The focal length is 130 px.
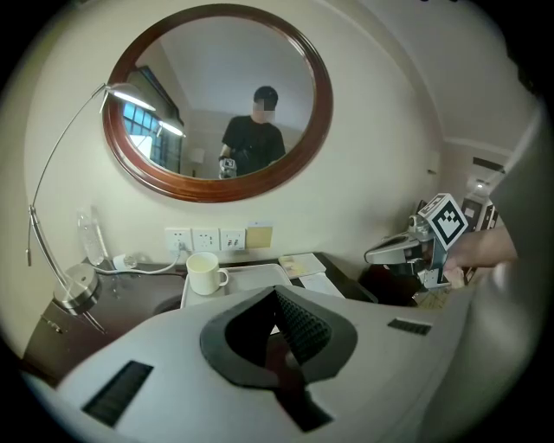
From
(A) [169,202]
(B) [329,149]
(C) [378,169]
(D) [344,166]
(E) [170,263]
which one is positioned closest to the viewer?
(A) [169,202]

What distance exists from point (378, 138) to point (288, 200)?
64.3cm

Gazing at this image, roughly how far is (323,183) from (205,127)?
1.548ft

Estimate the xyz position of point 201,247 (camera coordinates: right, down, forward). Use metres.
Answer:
(-0.261, 0.103, 0.428)

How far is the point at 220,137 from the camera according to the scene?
33.0 centimetres

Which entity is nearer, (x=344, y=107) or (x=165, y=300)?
(x=165, y=300)

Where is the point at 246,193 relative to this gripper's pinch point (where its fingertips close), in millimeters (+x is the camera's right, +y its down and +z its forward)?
(-96, -136, 294)

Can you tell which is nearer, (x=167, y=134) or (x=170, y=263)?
(x=167, y=134)

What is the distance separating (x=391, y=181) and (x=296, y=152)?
2.597 feet

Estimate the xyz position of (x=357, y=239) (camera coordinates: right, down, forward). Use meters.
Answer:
(0.535, 0.129, 0.754)

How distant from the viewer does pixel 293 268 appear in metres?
0.486

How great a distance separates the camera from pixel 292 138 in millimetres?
404

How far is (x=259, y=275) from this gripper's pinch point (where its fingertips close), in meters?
0.354

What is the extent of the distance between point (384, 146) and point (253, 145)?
2.521 feet

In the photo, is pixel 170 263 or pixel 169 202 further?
pixel 170 263

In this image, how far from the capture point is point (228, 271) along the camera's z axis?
41.2 centimetres

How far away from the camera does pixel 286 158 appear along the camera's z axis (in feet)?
1.357

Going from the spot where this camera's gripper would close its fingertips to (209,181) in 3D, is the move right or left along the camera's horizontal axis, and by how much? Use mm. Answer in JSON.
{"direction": "left", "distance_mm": 198}

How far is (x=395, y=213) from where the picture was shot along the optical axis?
876 mm

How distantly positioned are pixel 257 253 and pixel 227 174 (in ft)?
1.076

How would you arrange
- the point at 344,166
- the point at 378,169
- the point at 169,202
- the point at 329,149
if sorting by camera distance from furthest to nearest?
the point at 378,169 > the point at 344,166 > the point at 329,149 > the point at 169,202

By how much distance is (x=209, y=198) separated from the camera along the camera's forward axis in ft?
1.214

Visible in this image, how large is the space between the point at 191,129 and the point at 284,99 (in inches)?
12.19

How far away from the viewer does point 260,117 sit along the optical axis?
1.131 feet

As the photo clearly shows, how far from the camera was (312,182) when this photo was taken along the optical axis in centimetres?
50.2

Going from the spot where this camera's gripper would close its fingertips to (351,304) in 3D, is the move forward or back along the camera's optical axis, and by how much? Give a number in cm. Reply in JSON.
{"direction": "back", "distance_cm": 4.1}

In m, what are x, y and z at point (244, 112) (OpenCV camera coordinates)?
(-0.089, -0.322, 0.325)
